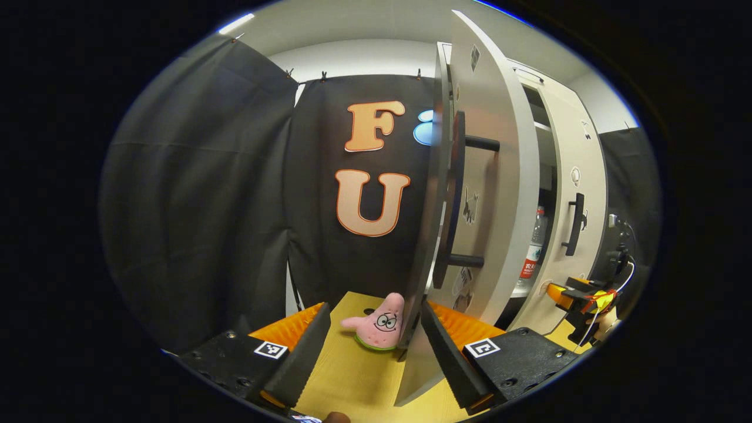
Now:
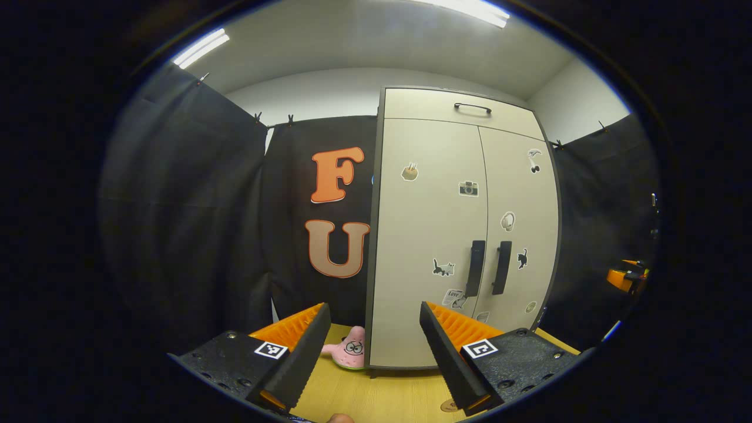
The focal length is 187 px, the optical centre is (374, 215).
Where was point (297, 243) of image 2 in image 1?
[324, 197]
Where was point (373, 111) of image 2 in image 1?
[413, 71]
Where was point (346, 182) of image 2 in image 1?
[386, 132]
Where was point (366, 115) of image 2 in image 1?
[405, 75]
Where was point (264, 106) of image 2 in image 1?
[298, 66]
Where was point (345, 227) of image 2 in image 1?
[382, 178]
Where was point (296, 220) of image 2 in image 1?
[324, 171]
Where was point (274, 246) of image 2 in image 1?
[297, 200]
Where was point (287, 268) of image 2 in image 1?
[310, 226]
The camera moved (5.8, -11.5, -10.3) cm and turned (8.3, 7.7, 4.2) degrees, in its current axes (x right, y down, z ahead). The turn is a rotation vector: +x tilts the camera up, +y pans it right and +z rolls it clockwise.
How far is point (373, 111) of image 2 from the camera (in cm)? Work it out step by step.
In image 1: (413, 71)
Lens distortion: too large to triangulate
Estimated depth ≈ 105.9 cm
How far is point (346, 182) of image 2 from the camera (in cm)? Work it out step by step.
In image 1: (386, 132)
Lens distortion: too large to triangulate
Estimated depth ≈ 92.4 cm
